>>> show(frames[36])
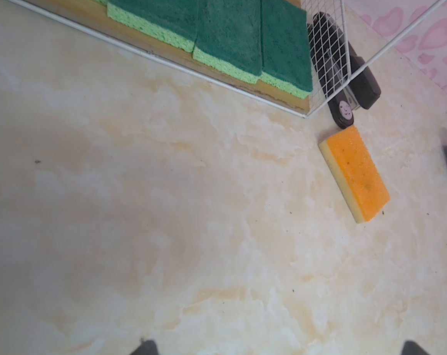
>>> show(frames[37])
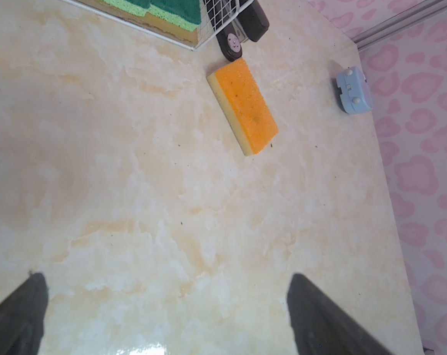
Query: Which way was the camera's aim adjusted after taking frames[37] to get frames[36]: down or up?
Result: up
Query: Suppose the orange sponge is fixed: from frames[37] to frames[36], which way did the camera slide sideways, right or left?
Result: left
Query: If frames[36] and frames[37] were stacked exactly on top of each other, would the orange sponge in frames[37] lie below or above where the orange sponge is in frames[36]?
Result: above
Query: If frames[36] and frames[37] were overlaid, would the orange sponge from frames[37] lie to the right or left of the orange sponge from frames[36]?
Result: left
